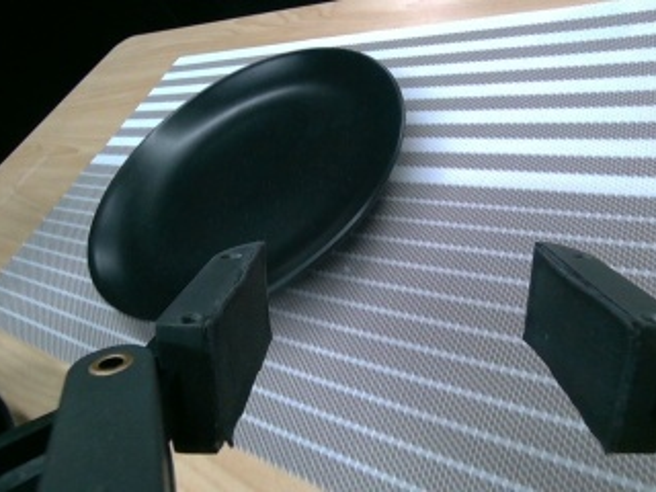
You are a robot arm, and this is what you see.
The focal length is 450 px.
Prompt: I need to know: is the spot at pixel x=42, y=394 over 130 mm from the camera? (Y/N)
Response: Y.

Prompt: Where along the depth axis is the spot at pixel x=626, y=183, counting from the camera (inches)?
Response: Around 7.3 in.

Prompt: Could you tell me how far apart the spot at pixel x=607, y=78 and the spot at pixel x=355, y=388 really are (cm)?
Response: Around 20.3 cm.

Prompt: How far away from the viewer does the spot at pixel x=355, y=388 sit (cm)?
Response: Around 18.9 cm.

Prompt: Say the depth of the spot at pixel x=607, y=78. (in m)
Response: Around 0.221 m.

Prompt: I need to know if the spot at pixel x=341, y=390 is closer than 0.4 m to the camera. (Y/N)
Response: Y.

